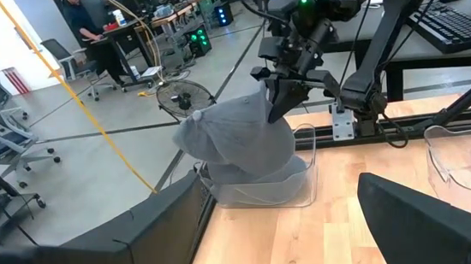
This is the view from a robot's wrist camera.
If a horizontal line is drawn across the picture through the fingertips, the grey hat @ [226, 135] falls above it.
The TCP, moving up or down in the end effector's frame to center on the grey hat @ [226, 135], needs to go 118 mm down.
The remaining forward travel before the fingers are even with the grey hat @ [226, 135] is 370 mm.
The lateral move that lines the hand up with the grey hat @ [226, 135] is 55 mm to the left.
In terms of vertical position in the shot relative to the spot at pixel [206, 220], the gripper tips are further up.
